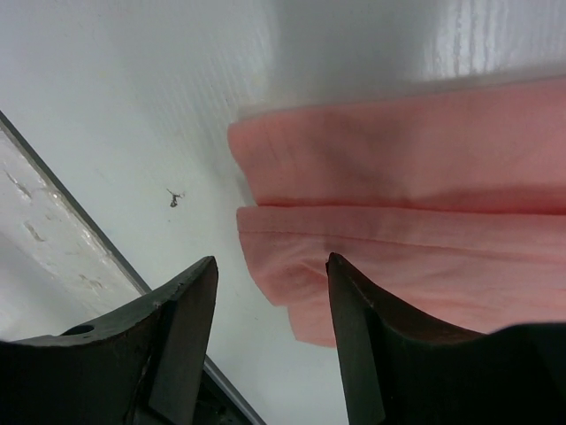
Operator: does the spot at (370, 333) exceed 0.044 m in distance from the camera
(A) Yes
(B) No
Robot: (A)
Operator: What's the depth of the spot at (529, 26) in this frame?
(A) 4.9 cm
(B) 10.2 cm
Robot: (B)
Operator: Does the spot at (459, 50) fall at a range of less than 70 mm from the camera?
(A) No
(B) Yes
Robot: (A)
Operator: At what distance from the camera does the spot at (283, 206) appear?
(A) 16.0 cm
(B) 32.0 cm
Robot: (A)
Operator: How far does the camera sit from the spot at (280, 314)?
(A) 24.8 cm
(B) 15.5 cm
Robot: (A)
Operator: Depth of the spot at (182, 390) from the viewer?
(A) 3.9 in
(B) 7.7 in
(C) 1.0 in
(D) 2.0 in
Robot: (A)
